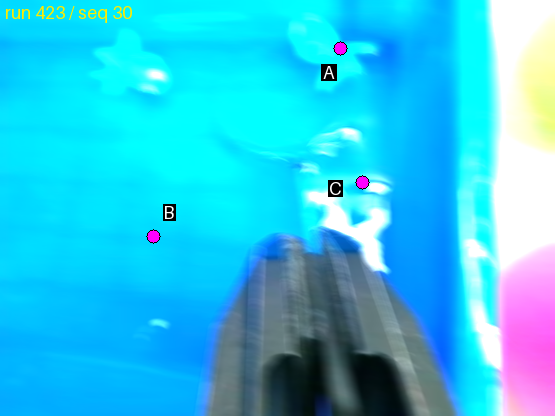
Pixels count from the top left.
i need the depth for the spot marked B Approximately 15.6 cm
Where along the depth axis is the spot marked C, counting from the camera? Approximately 14.4 cm
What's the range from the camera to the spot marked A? Approximately 15.6 cm
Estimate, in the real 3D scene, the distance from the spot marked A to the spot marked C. Approximately 6.4 cm
